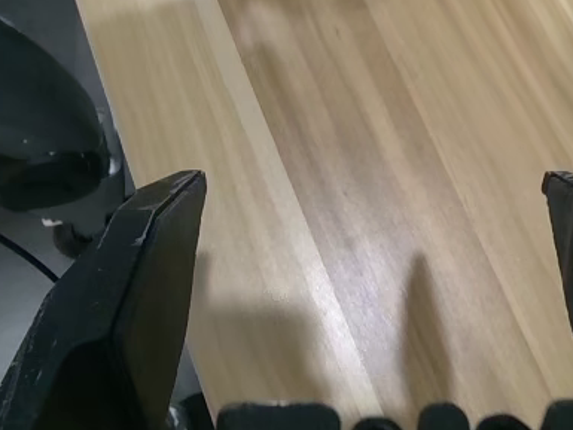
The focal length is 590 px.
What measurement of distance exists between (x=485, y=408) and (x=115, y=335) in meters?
0.158

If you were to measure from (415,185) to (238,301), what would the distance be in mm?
76

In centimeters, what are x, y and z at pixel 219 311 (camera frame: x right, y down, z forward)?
(-2.2, 3.3, 20.8)

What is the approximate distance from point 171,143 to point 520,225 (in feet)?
0.434

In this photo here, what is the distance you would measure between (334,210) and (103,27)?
11.6cm

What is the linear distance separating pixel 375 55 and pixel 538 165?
0.076m

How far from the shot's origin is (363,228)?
0.214 metres

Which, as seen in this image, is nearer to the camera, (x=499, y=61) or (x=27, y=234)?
(x=499, y=61)

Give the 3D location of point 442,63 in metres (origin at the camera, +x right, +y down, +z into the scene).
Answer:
(0.063, -0.061, 0.227)

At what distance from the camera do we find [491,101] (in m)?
0.224

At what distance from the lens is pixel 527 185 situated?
0.709 feet

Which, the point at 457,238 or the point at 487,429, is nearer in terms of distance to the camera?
the point at 487,429

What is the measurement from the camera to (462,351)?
0.204 metres

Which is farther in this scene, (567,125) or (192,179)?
(567,125)

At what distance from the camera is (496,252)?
0.211m

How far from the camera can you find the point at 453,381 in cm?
20.2

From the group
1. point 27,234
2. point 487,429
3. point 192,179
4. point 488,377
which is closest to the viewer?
point 487,429

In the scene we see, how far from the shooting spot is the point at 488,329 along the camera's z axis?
20.5cm

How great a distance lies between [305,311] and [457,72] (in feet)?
0.362

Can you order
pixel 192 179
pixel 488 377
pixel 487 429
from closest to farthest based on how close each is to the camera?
pixel 487 429 → pixel 192 179 → pixel 488 377

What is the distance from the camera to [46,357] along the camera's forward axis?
0.075 m

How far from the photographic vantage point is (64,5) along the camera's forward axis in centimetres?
88.1

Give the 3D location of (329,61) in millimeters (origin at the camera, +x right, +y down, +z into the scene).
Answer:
(17, -61, 228)
